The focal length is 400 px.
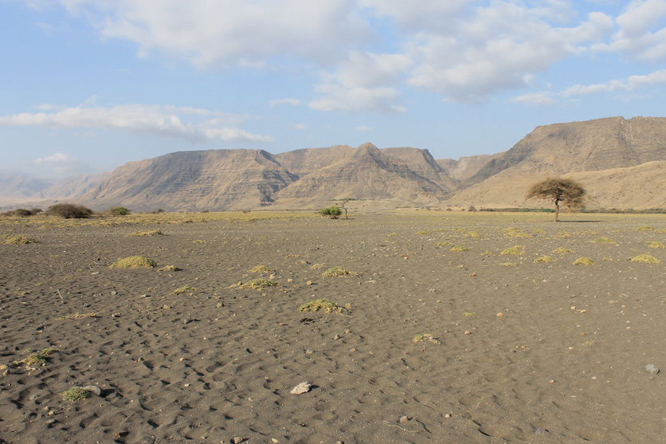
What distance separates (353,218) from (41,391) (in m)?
63.2

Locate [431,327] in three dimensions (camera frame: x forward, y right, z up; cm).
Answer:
(845, 207, -223)

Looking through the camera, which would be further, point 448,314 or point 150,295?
point 150,295

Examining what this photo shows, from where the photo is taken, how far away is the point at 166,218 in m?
71.4

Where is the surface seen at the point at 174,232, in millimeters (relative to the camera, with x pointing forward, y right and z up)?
(36412, -14534, -978)

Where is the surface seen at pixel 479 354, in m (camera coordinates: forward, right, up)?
(6.99, 2.56, -2.31)

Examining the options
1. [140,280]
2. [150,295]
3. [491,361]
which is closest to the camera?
[491,361]

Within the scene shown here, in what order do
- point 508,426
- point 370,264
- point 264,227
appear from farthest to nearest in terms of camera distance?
point 264,227, point 370,264, point 508,426

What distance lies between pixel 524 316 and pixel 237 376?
669 cm

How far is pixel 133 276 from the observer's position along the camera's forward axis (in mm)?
14071

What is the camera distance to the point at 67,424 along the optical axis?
14.8 ft

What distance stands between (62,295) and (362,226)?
117 feet

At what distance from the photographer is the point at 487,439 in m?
4.42

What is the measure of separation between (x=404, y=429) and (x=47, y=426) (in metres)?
4.05

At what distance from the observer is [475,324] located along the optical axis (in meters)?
8.60

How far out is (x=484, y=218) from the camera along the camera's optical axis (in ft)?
204

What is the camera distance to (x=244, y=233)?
1402 inches

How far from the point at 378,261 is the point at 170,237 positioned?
62.8 feet

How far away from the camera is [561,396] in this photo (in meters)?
5.48

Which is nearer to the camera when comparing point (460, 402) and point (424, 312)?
point (460, 402)

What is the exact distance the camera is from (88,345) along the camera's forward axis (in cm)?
708

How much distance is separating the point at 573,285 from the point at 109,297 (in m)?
13.4

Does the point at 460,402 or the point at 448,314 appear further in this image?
the point at 448,314
